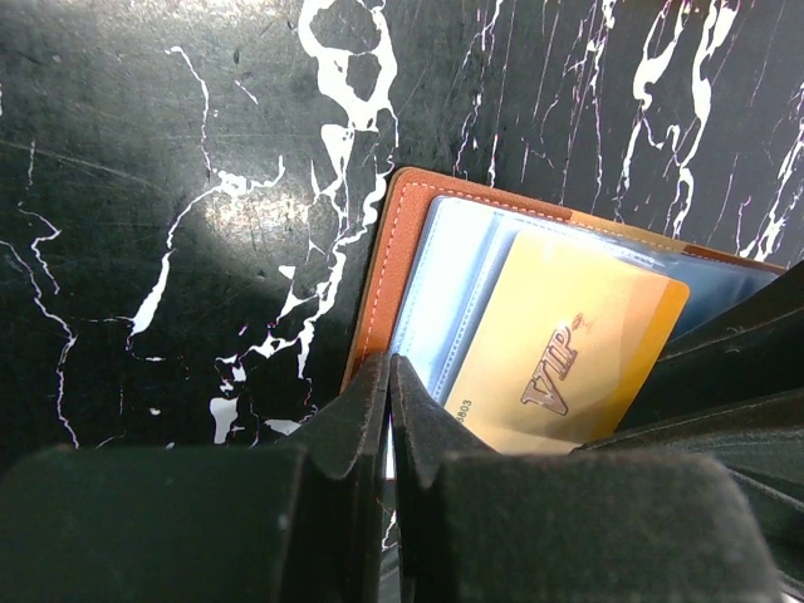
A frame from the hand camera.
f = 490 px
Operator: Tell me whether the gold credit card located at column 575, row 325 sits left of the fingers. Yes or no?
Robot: No
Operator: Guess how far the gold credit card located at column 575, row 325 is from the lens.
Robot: 5.5 inches
